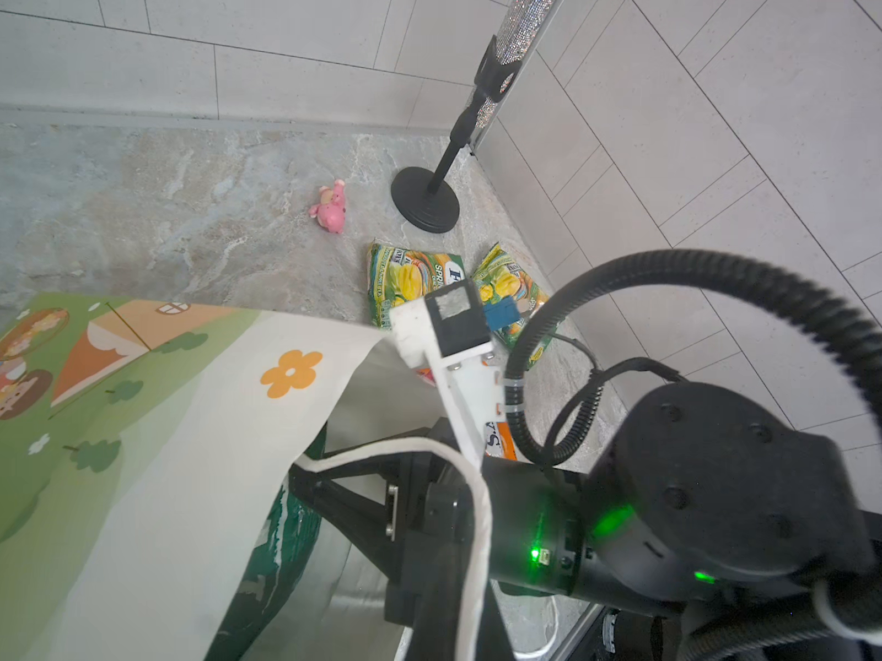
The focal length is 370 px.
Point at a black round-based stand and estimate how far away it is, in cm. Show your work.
Location: (431, 210)
Endpoints: (395, 177), (456, 223)
Span in pixels = sqrt((456 - 395)^2 + (223 - 177)^2) = 76 px
Actual span ≈ 11.6 cm
Depth = focal length * actual span / span in pixels = 370 * 11.6 / 76 = 56.5 cm
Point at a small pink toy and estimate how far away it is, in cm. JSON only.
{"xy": [328, 212], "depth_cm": 46.6}
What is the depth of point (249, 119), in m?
0.524
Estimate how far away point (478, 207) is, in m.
0.669
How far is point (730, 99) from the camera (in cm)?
47.8
